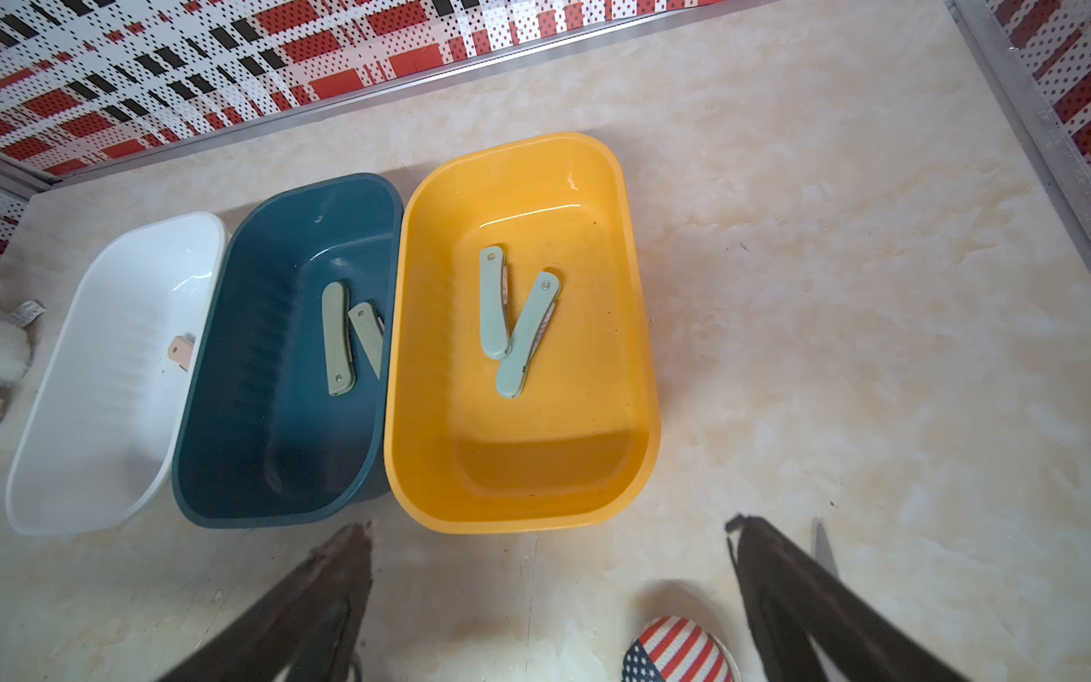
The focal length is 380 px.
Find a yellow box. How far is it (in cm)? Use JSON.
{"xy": [543, 460], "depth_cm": 27.2}
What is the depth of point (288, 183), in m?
0.439
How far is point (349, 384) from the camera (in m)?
0.322
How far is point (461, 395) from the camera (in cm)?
30.3
